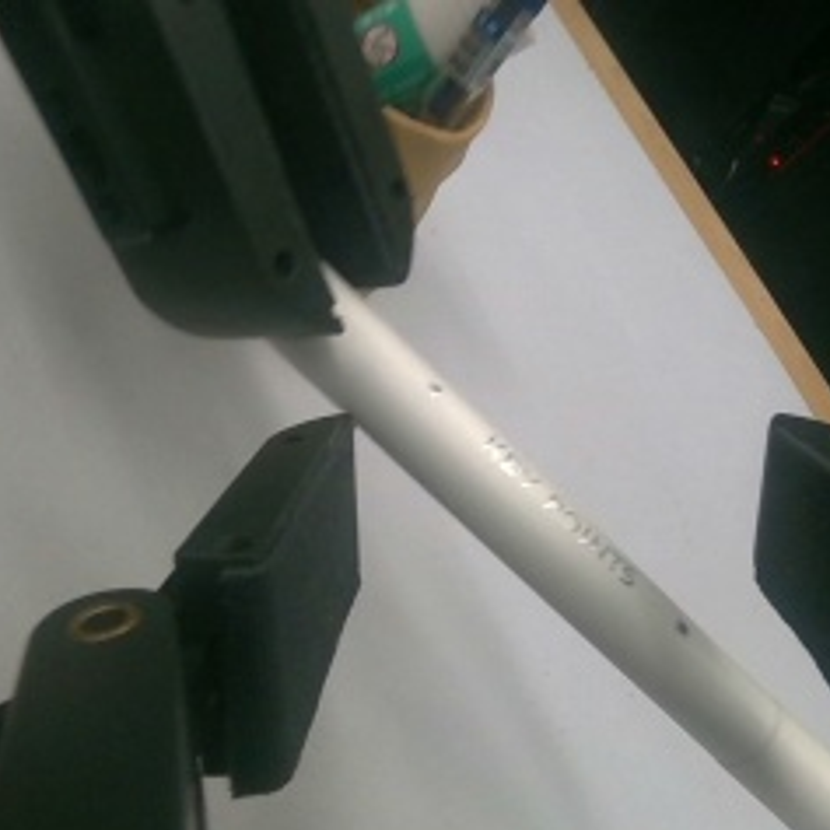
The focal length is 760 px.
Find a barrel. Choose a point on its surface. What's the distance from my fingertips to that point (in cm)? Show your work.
Where the fingertips would meet: at (541, 465), depth ≈ 11.2 cm
Barrel: at (562, 527), depth ≈ 10.0 cm
Ahead = object depth − fingertip depth = 10.0 − 11.2 = -1.2 cm
Right of the fingertips ≈ 0.2 cm
Down from the fingertips ≈ 0.7 cm
Total distance = √(ahead² + right² + down²) = √((-1.2)² + 0.2² + 0.7²) = 1.4 cm
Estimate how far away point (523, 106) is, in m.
0.397
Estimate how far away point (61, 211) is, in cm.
19.9
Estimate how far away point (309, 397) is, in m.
0.216
